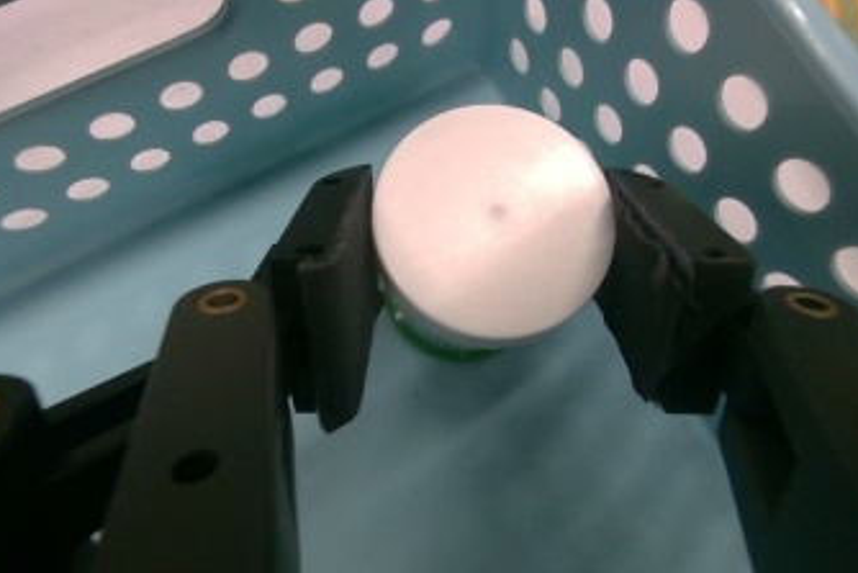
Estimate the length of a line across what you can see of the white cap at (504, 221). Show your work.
Actual size ~ 3.8 cm
Edge pixels: (377, 253), (609, 195)
Size in pixels = sqrt((609 - 377)**2 + (253 - 195)**2) = 239 px
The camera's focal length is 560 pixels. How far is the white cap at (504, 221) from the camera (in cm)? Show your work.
Depth = focal length * actual size / size in pixels = 560 * 3.8 / 239 = 8.9 cm
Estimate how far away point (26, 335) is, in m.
0.135
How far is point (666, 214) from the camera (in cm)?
8.2
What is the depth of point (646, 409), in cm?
13.9
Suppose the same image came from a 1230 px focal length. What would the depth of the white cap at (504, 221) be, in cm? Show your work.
Depth = focal length * actual size / size in pixels = 1230 * 3.8 / 239 = 19.6 cm
